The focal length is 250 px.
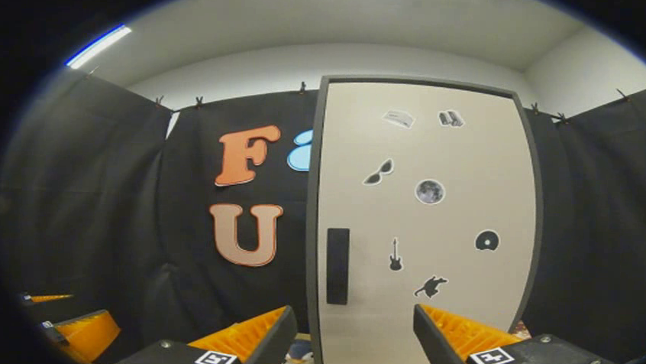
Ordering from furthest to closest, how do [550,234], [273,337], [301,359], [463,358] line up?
[550,234] > [301,359] > [273,337] > [463,358]

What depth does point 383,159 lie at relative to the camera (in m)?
0.394

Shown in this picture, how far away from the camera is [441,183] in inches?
14.42

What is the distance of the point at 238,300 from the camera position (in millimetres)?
879

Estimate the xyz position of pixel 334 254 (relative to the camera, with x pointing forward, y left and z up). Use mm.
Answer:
(356, -16, -124)

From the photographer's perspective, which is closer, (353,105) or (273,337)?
(273,337)

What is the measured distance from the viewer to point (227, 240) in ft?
2.974

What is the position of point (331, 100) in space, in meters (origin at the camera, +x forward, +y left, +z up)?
(0.439, -0.011, 0.175)

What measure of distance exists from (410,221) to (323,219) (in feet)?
0.462

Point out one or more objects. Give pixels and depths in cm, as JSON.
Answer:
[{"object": "cabinet door", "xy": [424, 233], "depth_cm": 35.6}]

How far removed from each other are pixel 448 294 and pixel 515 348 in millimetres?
342

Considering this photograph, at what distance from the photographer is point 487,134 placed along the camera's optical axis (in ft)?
1.202

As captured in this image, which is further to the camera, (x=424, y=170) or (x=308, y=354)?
(x=308, y=354)

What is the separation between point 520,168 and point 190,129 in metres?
1.207

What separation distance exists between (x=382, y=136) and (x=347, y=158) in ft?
0.246

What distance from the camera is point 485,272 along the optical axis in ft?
1.047

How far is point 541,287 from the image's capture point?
695 mm

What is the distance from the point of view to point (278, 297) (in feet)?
2.850
